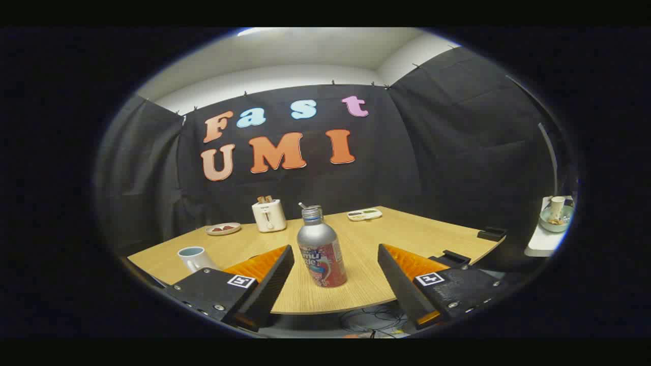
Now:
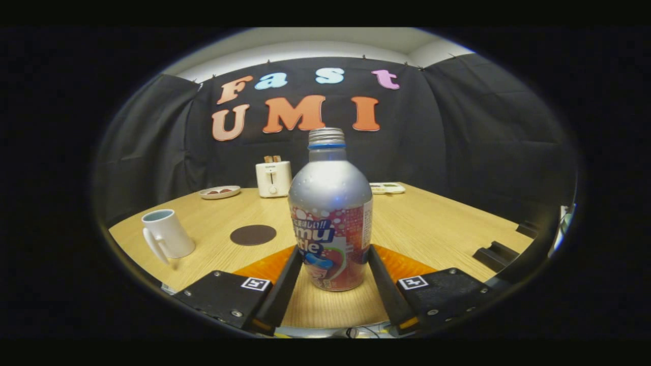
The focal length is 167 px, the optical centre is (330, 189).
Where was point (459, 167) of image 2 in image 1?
[432, 182]
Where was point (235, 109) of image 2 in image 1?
[222, 148]
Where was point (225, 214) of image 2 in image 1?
[234, 247]
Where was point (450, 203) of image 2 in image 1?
[421, 219]
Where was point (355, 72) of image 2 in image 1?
[326, 103]
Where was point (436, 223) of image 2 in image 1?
[403, 239]
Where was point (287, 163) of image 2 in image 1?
[278, 203]
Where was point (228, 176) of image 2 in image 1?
[224, 213]
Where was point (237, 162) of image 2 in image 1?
[231, 201]
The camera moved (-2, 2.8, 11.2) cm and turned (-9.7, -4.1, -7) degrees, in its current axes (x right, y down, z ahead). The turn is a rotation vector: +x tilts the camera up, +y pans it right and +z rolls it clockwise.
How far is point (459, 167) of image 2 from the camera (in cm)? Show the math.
Same point in image 1: (432, 182)
Lens distortion: too large to triangulate
Depth by eye ~ 75.2 cm
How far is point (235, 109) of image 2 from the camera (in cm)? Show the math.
Same point in image 1: (222, 148)
Lens distortion: too large to triangulate
Depth by eye ~ 75.1 cm
